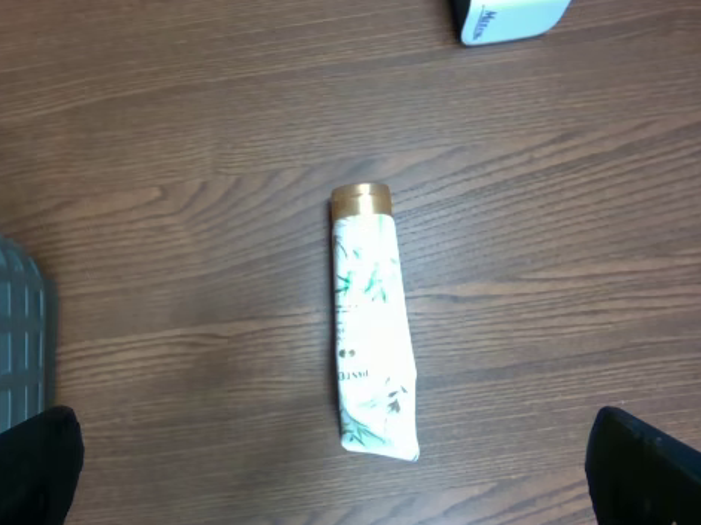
Q: Please tell me the depth of the surface at column 221, row 382 as seen from the camera. In cm, please.
A: ~38.6 cm
Q: Estimate the distance that separates the surface at column 221, row 382 and the surface at column 485, row 156. In cm, please.
A: ~29.6 cm
Q: How far off is the surface at column 106, row 406 from whoever took this picture, in cm?
A: ~37.7 cm
